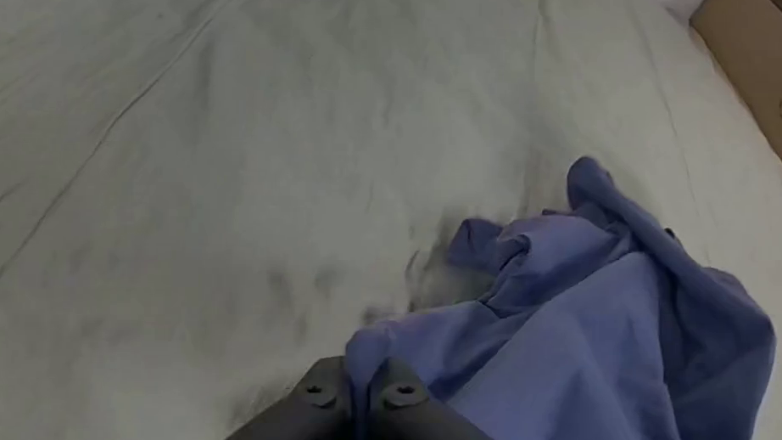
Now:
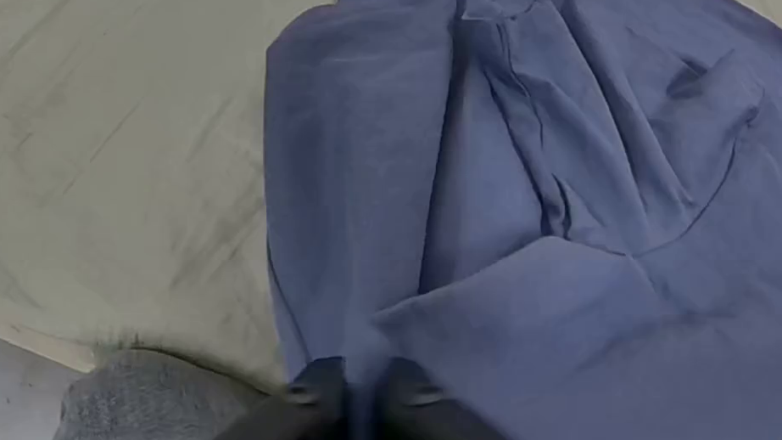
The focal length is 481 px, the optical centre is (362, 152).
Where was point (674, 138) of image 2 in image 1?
out of view
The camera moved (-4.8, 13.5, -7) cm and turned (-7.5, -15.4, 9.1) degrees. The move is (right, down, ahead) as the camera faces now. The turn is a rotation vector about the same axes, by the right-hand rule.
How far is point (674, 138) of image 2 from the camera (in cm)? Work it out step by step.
In image 1: out of view, so can't triangulate
Depth by eye ≈ 22.9 cm
